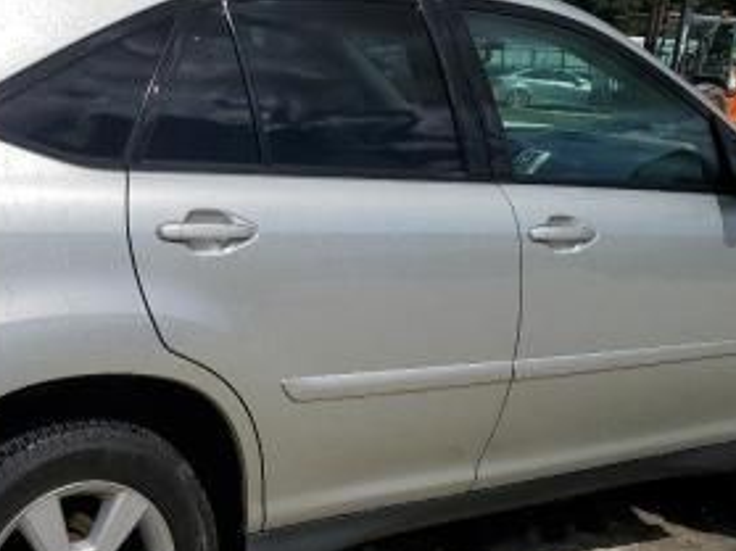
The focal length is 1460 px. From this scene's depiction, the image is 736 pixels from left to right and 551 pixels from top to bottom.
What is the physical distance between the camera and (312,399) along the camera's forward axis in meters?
3.34

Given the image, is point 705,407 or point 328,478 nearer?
point 328,478

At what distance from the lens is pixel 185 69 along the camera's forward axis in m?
3.22

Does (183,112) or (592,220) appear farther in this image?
(592,220)

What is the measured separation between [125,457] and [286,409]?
0.44m

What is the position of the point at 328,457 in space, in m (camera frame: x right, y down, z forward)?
(-0.09, 0.43, 3.43)

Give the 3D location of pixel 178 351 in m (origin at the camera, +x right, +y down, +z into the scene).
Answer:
(-0.40, 0.16, 3.04)

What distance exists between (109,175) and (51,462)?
0.60 meters

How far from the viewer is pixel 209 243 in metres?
3.10

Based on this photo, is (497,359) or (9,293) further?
(497,359)

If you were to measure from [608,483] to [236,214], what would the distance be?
5.44 feet

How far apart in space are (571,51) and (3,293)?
6.64ft

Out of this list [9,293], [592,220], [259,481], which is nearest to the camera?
[9,293]

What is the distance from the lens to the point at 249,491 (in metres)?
3.32

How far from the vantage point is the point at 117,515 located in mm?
3049

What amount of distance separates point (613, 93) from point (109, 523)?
2.03 m

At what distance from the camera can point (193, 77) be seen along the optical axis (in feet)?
10.6

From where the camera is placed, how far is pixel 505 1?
3993mm

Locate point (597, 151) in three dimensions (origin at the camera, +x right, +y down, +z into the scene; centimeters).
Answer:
(63, -34, 412)

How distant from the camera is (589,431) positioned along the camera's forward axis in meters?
4.10

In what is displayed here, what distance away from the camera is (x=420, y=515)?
3.75 metres

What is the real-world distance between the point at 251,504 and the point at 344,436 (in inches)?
11.0

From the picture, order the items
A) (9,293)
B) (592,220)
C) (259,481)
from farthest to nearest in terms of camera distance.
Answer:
(592,220) → (259,481) → (9,293)
